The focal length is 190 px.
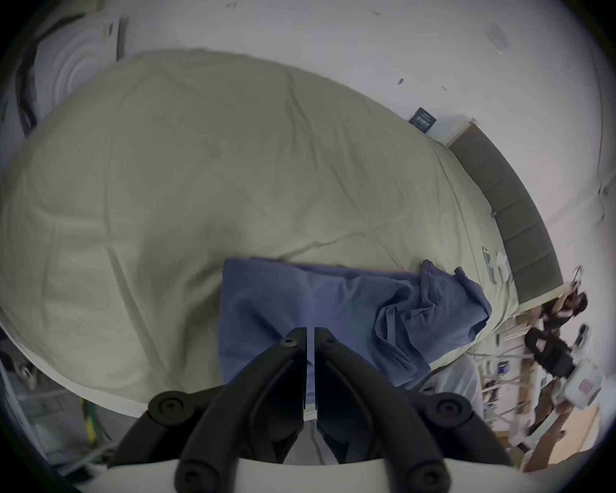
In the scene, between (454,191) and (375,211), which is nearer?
(375,211)

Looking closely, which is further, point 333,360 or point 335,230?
point 335,230

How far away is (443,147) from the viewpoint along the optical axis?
2.878 ft

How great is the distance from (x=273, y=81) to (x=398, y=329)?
51.6 cm

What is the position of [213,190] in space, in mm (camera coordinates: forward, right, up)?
(182, -99, 58)

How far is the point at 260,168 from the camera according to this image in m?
0.218

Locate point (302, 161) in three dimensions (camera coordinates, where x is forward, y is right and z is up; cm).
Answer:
(25.4, -0.8, 11.9)

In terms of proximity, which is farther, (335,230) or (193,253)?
(335,230)

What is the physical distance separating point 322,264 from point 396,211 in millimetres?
197

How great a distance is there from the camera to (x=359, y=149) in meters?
0.343

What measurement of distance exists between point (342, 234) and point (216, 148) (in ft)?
0.631

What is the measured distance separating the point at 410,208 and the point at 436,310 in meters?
0.211

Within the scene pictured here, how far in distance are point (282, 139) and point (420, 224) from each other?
30.5 centimetres

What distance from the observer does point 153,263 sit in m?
0.134

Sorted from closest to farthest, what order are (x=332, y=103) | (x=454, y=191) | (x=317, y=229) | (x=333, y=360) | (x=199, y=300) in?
1. (x=333, y=360)
2. (x=199, y=300)
3. (x=317, y=229)
4. (x=332, y=103)
5. (x=454, y=191)

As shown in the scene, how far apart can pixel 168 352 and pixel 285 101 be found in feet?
1.374

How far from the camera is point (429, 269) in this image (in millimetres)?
268

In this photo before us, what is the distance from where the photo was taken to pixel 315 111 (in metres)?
0.330

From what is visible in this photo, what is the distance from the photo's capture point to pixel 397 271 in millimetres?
258

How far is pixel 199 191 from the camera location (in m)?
0.175

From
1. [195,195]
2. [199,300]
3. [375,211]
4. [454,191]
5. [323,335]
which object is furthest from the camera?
[454,191]

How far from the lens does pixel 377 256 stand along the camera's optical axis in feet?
0.831

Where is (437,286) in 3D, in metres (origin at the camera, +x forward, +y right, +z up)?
(0.243, 0.194, -0.060)
